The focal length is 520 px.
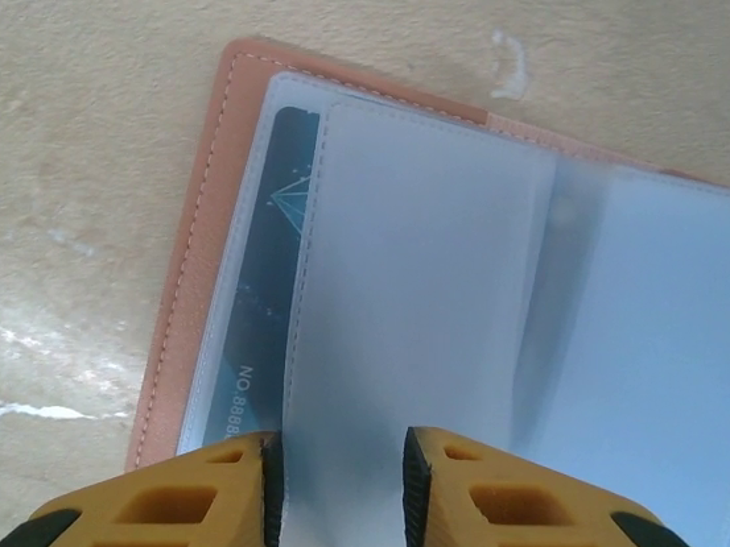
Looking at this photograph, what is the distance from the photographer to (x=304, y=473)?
4.81 inches

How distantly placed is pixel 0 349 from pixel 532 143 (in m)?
0.13

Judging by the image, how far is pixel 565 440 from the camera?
12.5 cm

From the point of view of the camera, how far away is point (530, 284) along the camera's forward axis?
0.12 metres

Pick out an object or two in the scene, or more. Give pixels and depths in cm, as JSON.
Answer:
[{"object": "card holder", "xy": [193, 256], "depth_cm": 11.5}, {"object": "dark blue credit card", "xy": [259, 302], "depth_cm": 11.4}]

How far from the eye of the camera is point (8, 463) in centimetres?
11.9

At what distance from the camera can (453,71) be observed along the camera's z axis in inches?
4.55

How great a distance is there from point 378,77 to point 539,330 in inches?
2.70

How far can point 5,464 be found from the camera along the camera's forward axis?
0.12m

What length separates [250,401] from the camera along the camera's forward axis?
117 millimetres

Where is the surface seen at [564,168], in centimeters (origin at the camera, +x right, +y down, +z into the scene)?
(4.6, -2.4, 12.1)

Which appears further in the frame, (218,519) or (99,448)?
(99,448)

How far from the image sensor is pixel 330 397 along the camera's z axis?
11.8cm

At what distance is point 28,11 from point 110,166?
3.5cm

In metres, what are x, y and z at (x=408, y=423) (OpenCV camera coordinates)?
(0.010, 0.034, 0.120)

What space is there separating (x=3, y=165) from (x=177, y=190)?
0.123 feet
